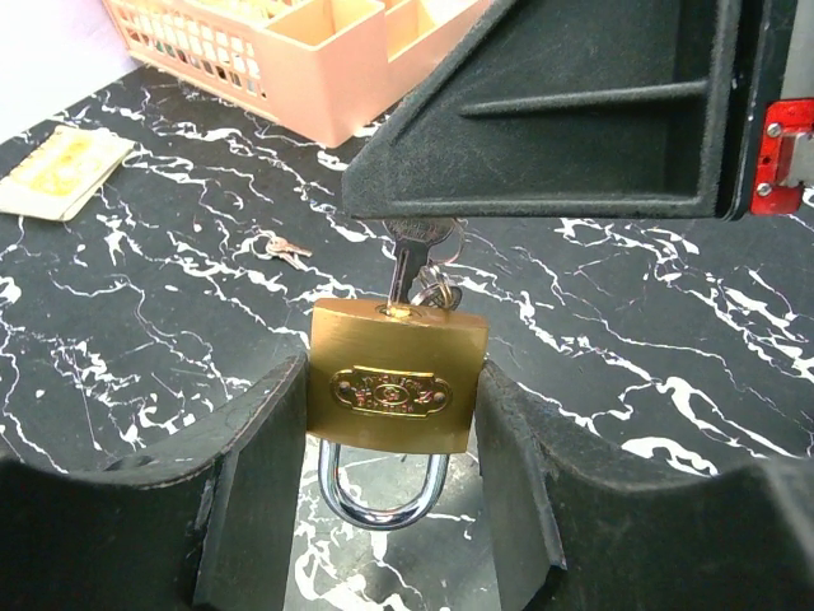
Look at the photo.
In the robot's view, is the brass padlock wider than 0.03m? Write 1 for yes and 0 for no. Answer: 1
Vertical direction only, in the image: which way is the brass padlock from the key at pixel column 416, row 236, up or down? Answer: Down.
